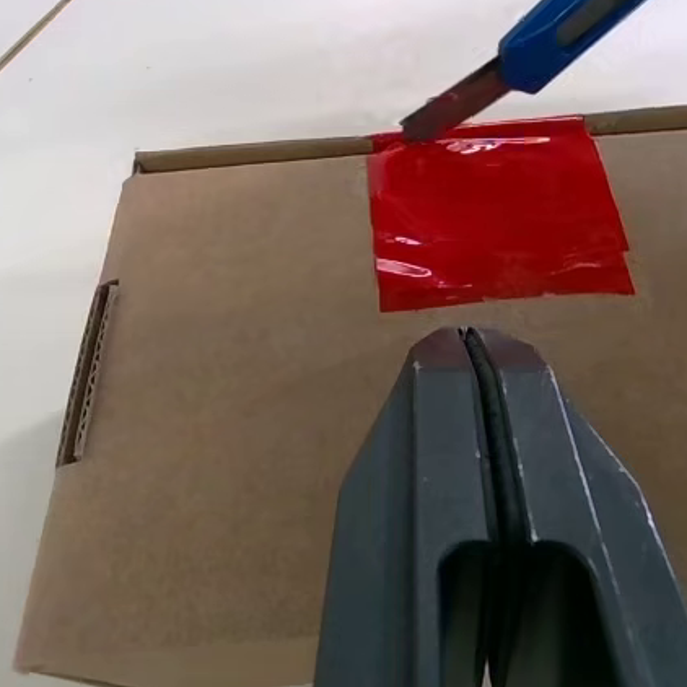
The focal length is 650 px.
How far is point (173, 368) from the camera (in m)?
0.109
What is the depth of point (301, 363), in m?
0.111
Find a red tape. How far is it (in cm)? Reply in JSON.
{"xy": [497, 210], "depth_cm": 12.7}
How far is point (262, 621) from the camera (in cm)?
8.4
